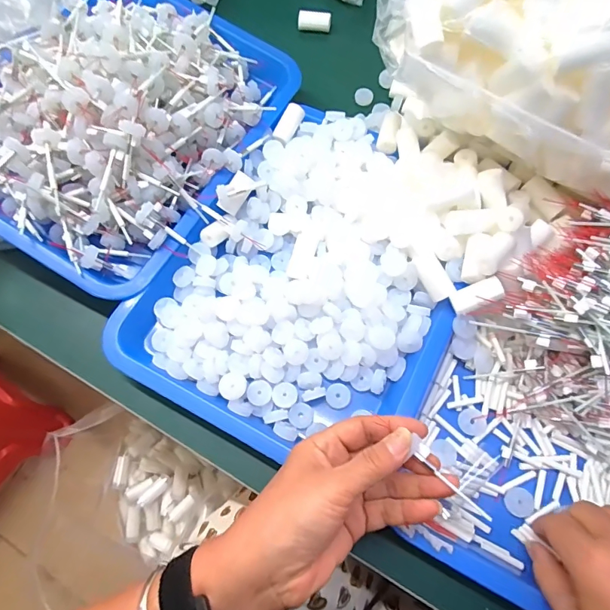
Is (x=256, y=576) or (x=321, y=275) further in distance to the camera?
(x=321, y=275)

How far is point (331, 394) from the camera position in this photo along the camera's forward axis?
0.354 m

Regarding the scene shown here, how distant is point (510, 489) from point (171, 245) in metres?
0.350

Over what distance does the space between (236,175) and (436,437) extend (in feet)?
0.967

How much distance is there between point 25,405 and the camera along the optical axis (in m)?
0.908

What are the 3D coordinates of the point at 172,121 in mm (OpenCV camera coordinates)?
(-118, -162, 372)

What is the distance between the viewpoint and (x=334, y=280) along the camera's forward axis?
37.4cm

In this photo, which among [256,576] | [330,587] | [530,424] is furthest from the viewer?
[330,587]

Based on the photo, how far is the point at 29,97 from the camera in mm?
359

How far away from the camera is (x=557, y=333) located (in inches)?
12.37

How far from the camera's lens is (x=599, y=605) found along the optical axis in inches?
9.01

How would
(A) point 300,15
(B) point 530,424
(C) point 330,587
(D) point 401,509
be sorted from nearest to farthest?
1. (D) point 401,509
2. (B) point 530,424
3. (C) point 330,587
4. (A) point 300,15

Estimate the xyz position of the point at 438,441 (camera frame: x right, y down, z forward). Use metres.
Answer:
(0.108, 0.111, 0.340)

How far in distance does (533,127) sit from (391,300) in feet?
0.559

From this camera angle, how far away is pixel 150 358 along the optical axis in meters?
0.361

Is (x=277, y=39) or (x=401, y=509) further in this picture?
(x=277, y=39)

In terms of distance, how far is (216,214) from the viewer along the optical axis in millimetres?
397

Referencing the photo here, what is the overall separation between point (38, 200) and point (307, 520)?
1.113ft

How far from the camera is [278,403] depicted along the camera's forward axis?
1.134 feet

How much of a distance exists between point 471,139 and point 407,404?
0.867 feet

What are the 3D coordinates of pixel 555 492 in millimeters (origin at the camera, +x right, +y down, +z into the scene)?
(194, 146, 325)

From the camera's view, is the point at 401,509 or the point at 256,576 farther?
the point at 401,509

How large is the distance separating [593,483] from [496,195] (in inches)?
9.43
